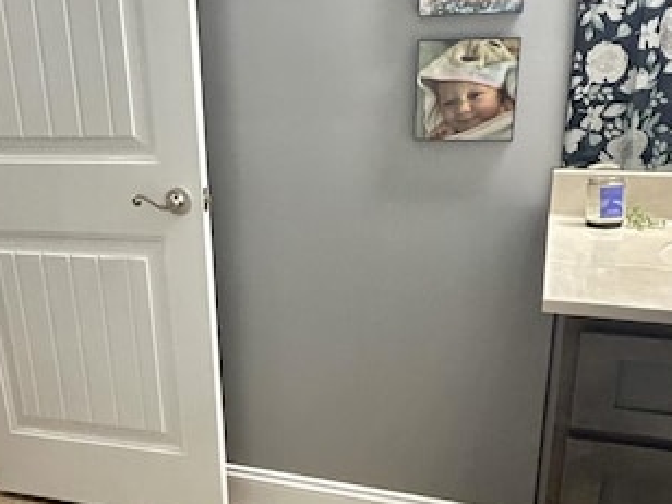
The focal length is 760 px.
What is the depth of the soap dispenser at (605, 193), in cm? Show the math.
Opposite edges: (605, 164), (605, 230)
Real span ≈ 13.3 cm
Span in pixels = 230 - 164 = 66 px
Distance = focal length · real span / span in pixels = 760 · 13.3 / 66 = 153.2 cm
